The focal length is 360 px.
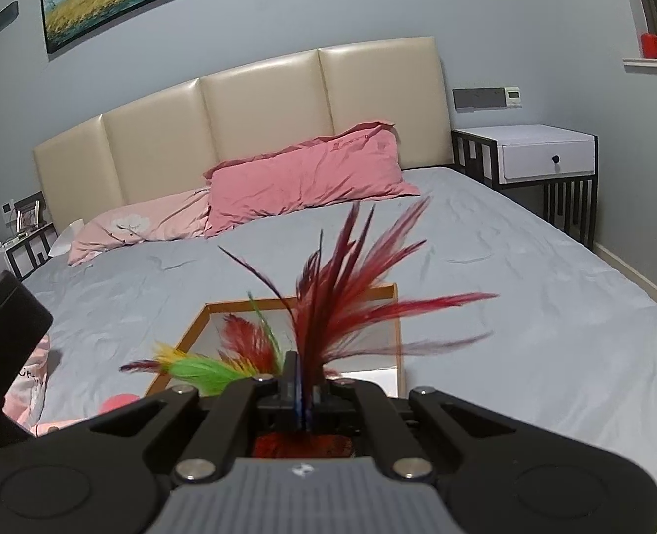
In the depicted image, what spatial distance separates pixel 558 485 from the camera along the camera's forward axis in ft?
0.150

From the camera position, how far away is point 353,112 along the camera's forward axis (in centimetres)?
133.8

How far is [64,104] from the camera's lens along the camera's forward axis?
4.218ft

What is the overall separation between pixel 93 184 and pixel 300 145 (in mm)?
945

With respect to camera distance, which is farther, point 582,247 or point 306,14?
point 306,14

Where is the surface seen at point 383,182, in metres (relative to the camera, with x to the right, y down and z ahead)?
(0.178, -0.268, 1.152)

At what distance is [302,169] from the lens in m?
1.245

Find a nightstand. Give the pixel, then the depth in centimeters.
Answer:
(543, 159), 109.3 centimeters

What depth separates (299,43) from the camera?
127.8 cm

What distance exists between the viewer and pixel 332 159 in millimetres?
1248

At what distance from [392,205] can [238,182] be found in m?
0.569

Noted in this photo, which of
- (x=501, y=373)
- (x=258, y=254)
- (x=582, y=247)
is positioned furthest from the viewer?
(x=258, y=254)

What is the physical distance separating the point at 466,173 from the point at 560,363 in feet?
3.771

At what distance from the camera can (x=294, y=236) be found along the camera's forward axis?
94.4 cm

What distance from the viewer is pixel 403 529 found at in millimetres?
41

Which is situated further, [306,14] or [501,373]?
[306,14]

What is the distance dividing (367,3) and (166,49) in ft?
2.777

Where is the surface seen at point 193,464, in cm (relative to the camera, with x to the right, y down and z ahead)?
(-2.2, 3.3, 5.3)
